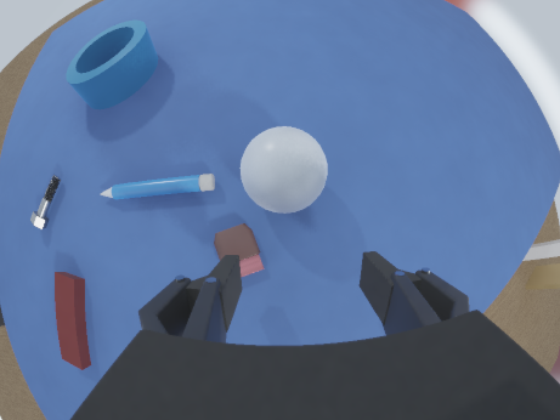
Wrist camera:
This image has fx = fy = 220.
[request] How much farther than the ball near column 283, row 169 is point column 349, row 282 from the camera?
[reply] ~45 millimetres.
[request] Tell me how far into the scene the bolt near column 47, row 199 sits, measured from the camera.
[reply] ~132 millimetres.
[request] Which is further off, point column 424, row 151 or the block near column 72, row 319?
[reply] Point column 424, row 151.
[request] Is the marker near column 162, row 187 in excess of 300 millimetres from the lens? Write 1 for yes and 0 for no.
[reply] 0
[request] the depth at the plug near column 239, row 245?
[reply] ~150 millimetres.
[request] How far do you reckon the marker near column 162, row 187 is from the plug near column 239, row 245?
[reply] ~73 millimetres.
